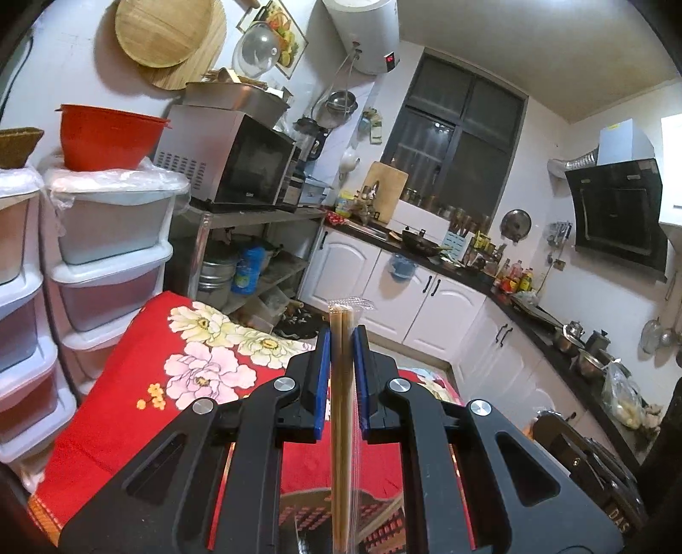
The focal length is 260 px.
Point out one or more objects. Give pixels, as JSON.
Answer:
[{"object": "red bowl", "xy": [106, 136]}, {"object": "dark perforated utensil basket", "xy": [307, 517]}]

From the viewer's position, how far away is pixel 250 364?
0.46 metres

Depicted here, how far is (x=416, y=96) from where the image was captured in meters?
2.00

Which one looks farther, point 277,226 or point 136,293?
point 277,226

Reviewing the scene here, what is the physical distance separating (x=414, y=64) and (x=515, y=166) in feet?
4.35

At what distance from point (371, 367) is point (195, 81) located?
1006mm

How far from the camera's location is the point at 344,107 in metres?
1.63

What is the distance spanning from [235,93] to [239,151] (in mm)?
173

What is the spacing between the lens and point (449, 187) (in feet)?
6.91

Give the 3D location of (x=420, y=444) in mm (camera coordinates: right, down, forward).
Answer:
(20, 44, 54)

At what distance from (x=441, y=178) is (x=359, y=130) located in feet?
2.72

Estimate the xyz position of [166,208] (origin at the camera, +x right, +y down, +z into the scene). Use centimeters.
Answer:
(-40.7, -15.1, 50.8)

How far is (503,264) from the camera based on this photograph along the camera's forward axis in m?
1.94

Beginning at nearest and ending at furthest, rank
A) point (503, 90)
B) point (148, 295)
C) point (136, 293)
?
1. point (136, 293)
2. point (148, 295)
3. point (503, 90)

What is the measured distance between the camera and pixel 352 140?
1.91 metres

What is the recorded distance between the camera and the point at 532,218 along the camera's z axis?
1.85 metres

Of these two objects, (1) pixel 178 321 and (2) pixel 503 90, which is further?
(2) pixel 503 90

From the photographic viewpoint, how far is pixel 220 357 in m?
0.44
